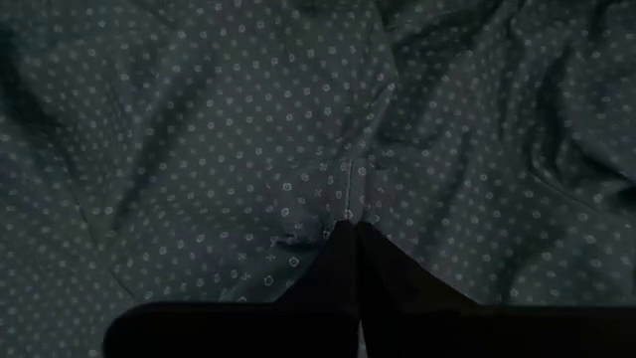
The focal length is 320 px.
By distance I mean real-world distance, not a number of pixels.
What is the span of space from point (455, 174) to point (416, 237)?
0.040m

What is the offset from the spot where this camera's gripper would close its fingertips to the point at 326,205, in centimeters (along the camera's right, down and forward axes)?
(-0.7, -0.6, 5.1)

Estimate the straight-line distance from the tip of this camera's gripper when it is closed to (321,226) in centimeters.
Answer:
5.2

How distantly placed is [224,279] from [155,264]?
34 millimetres

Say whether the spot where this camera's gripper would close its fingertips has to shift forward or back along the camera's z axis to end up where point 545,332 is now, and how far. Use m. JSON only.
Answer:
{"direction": "back", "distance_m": 0.075}

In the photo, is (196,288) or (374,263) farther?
(196,288)

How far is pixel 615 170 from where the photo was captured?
15.5 centimetres

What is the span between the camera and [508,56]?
0.587 ft

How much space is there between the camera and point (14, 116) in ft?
0.574

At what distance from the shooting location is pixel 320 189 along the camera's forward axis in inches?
6.32

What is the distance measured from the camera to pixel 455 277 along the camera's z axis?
16.3 cm

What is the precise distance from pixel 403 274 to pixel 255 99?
13.0cm

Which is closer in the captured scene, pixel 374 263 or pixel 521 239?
pixel 374 263

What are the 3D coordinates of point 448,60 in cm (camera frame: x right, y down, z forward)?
(7.2, -6.7, 17.8)

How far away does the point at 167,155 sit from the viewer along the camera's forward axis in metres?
0.170

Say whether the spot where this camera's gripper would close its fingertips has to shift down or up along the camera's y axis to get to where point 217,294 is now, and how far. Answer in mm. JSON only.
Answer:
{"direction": "down", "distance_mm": 38}

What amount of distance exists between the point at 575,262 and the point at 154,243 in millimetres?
204

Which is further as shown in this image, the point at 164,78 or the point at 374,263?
the point at 164,78

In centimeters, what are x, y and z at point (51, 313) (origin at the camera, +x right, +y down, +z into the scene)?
(-13.8, 6.9, 16.4)

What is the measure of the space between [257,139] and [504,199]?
0.441 ft

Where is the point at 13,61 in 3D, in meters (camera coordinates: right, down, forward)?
(-0.169, -0.066, 0.177)

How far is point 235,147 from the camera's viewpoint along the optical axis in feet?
0.560

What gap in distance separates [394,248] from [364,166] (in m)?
0.081

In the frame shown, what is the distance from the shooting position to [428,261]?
0.538 ft

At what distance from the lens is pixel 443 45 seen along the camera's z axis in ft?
0.592
